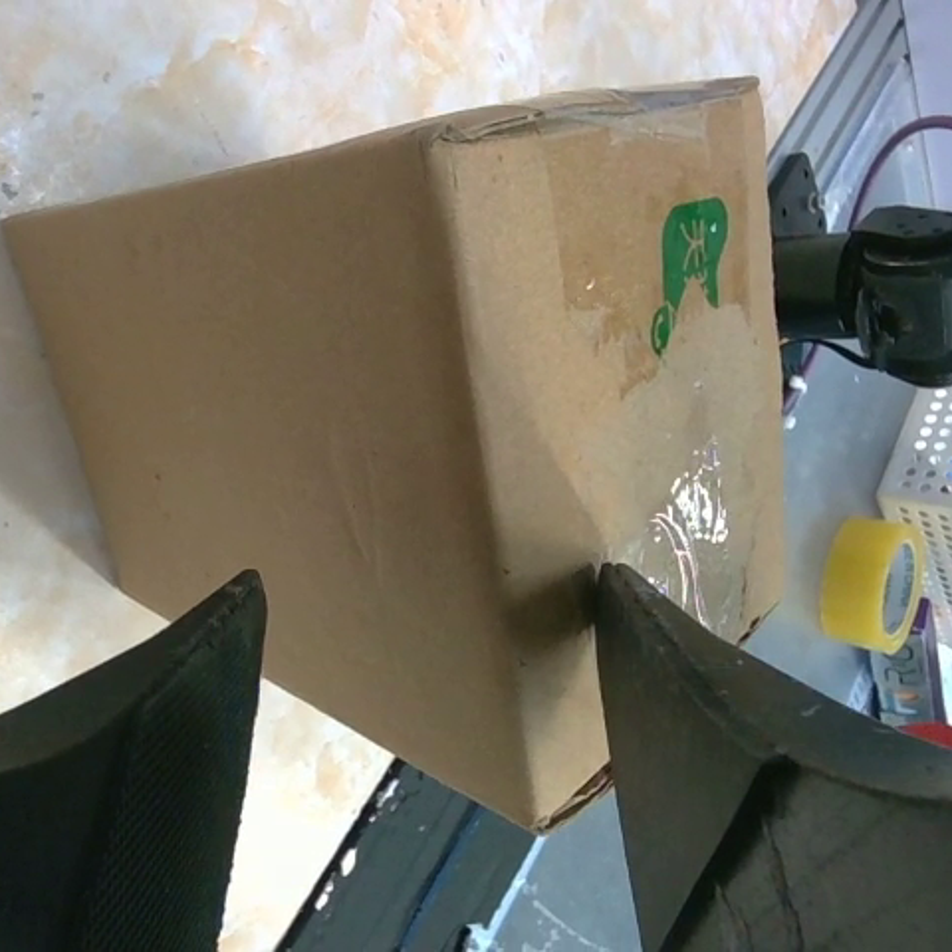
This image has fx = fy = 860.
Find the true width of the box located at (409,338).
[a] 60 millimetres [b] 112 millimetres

b

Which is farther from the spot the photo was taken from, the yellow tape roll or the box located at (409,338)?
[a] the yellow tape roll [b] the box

a

